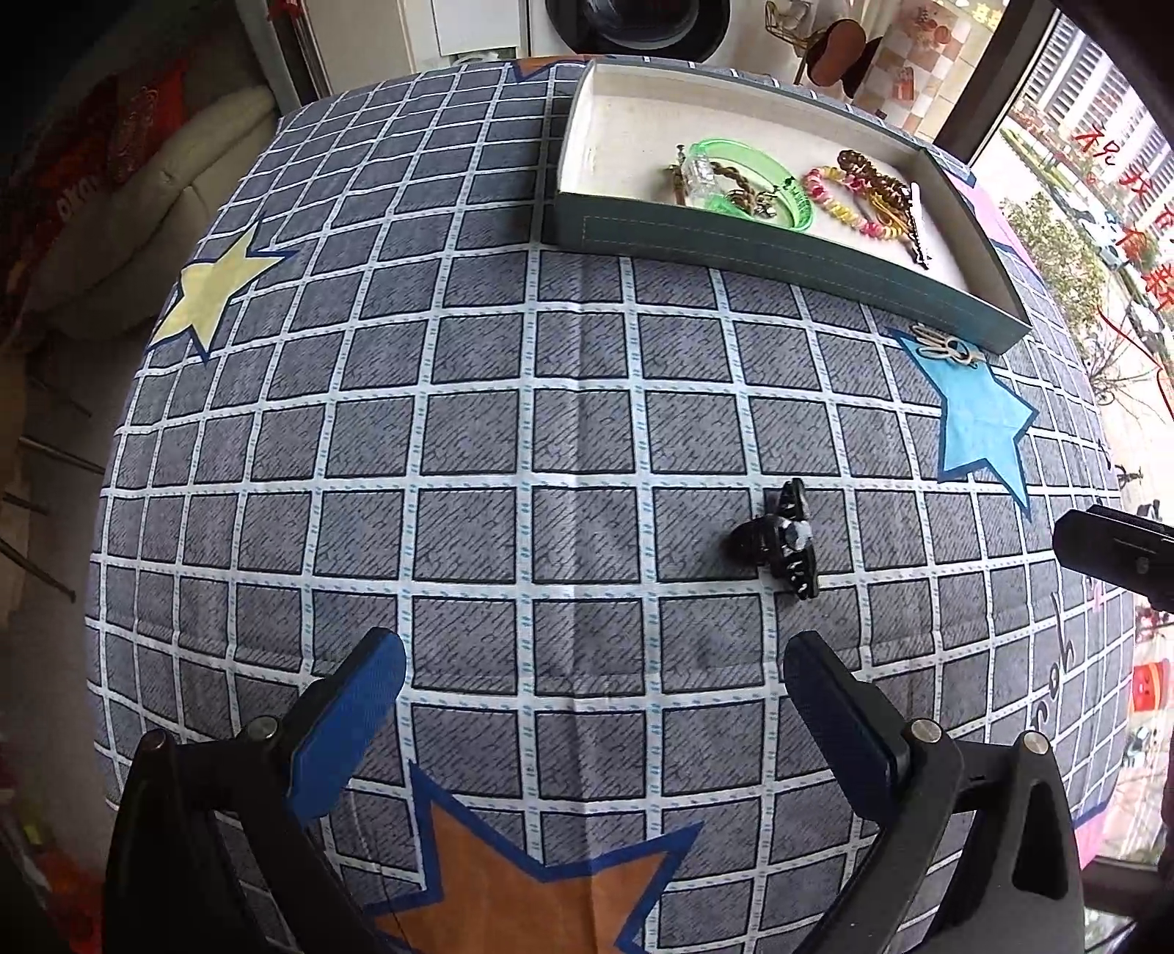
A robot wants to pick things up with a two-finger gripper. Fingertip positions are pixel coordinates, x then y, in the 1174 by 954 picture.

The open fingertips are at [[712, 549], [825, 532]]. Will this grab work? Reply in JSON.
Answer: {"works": true}

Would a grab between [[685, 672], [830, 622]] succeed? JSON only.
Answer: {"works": false, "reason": "misses"}

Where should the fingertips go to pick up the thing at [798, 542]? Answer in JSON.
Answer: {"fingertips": [[714, 550], [826, 537]]}

